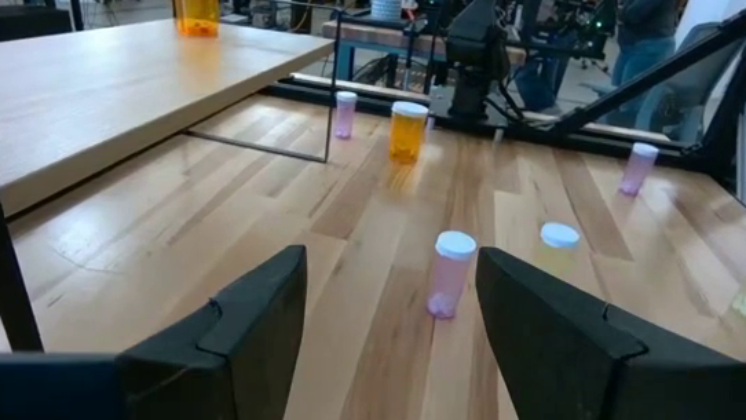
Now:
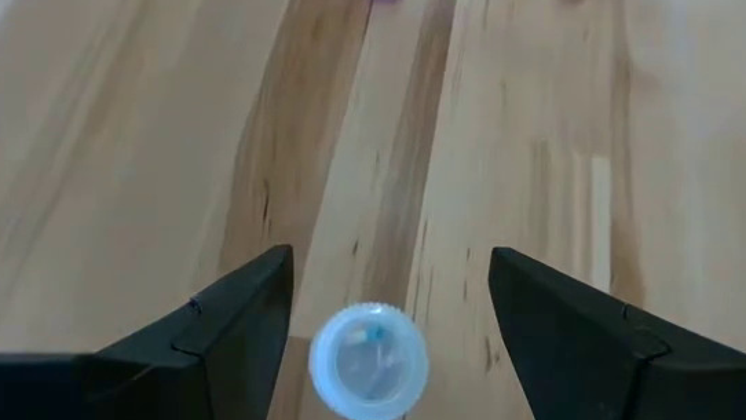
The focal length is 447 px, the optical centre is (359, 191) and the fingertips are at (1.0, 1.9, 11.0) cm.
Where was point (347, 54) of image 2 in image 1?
[420, 356]
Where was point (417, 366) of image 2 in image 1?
out of view
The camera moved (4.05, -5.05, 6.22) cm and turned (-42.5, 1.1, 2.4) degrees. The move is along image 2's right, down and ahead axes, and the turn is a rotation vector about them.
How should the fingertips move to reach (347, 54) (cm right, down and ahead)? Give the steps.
In image 1: (420, 356)
Lens distortion: small
With the camera's turn undone = (420, 356) rotated by (42.5, -1.1, -2.4) degrees = (411, 6)
Disparity in x = 411 - 347 = 64 px
Pixels from centre = 411 - 359 = 52 px
Depth = (focal length · move right - pixels from centre · move ahead) / disparity = (447 · 4.05 - 52 · 6.22) / 64 = (1810.35 - 323.44) / 64 = 1486.91 / 64 = 23.2 cm
Right of the camera = (x - centre x) · depth / focal length = (347 - 359) · 23.2 / 447 = -0.6 cm
Down from the camera = (y - centre y) · depth / focal length = (54 - 191) · 23.2 / 447 = -7.1 cm
From the fingertips = (right, down, depth) - fingertips = (-0.6, -7.1, 23.2) - (1.0, 1.9, 11.0) = (-1.6, -9.0, 12.2) cm
Would closing now pinch that exact spot? no
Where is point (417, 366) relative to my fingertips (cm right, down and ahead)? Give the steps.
In image 1: out of view, so can't triangulate
Depth by eye ≈ 12.7 cm
Right of the camera = (x - centre x) · depth / focal length = (417 - 359) · 12.7 / 447 = 1.6 cm
Down from the camera = (y - centre y) · depth / focal length = (366 - 191) · 12.7 / 447 = 5.0 cm
From the fingertips = (right, down, depth) - fingertips = (1.6, 5.0, 12.7) - (1.0, 1.9, 11.0) = (0.6, 3.1, 1.7) cm
Would closing now pinch that exact spot? no
